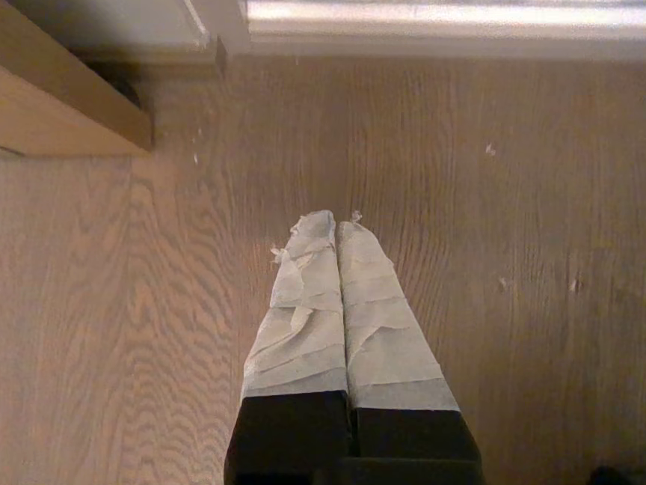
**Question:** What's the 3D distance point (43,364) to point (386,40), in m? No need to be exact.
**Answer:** approximately 0.56 metres

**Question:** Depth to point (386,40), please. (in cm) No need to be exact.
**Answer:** approximately 56 centimetres

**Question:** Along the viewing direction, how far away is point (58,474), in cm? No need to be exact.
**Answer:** approximately 57 centimetres

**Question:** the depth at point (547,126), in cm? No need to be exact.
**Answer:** approximately 59 centimetres

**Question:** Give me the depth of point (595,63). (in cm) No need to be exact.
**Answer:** approximately 59 centimetres

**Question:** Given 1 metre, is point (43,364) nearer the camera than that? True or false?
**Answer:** true

